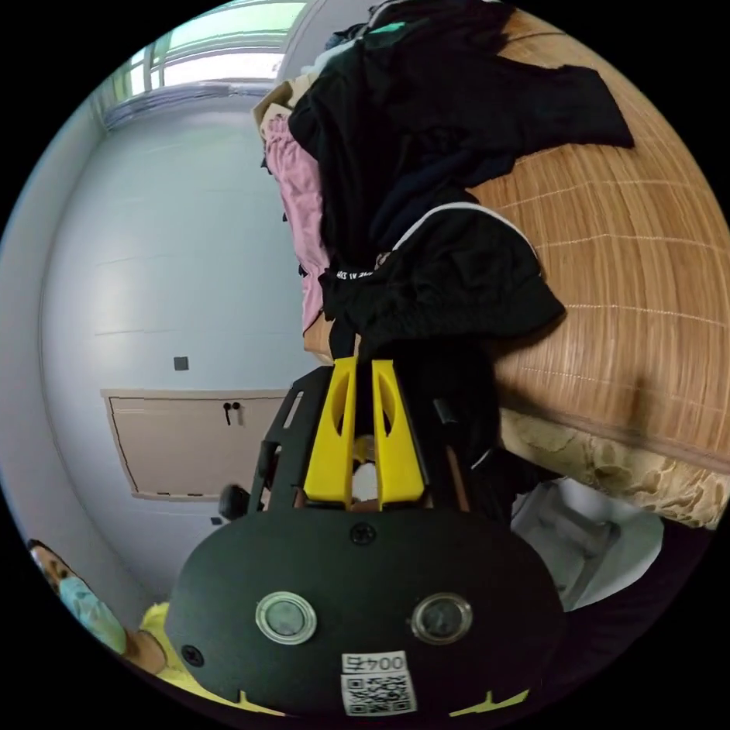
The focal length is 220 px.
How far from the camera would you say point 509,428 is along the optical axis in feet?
0.94

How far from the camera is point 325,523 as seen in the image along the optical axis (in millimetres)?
46

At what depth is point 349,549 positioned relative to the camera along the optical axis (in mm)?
41

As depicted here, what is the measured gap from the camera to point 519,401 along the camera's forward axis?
0.27 metres

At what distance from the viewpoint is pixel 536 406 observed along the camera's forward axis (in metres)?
0.25

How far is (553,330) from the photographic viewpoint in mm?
219

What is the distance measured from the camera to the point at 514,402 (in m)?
0.28

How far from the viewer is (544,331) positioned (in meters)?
0.23

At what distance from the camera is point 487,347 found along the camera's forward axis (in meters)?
0.32
